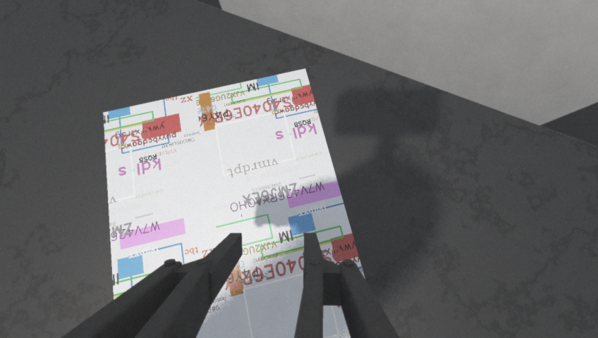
pixel [271, 158] distance from lens - 9 in.
pixel [206, 80] to pixel [1, 336] straight line - 11 in.
camera distance difference pixel [63, 18] vs pixel [324, 332] - 3 in.
pixel [572, 92] camera depth - 19 in.
